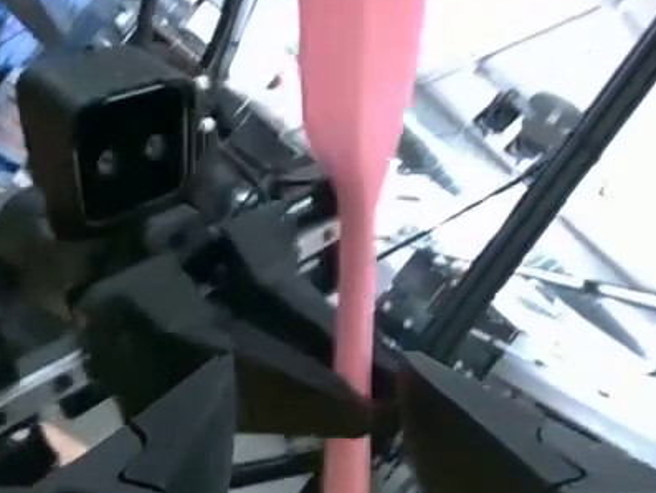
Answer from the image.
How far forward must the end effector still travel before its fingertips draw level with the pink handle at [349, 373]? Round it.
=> 0.02 metres in the pointing direction.
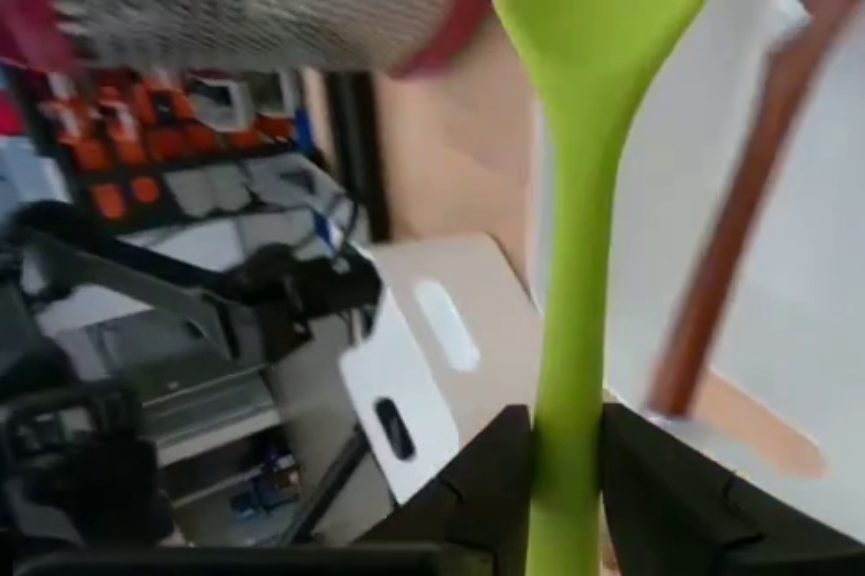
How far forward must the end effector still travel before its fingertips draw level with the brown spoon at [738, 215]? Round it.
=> 0.04 metres in the pointing direction.
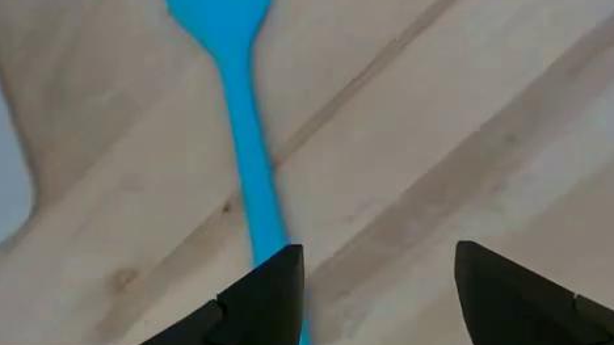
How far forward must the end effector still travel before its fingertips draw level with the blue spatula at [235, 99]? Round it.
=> 0.05 metres in the pointing direction.
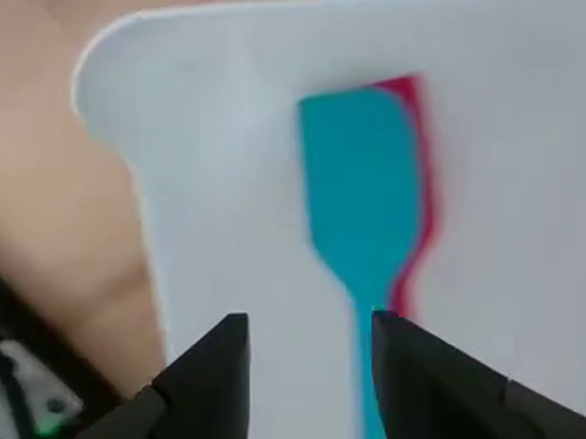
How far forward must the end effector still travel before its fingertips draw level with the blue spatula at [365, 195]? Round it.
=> 0.07 metres in the pointing direction.
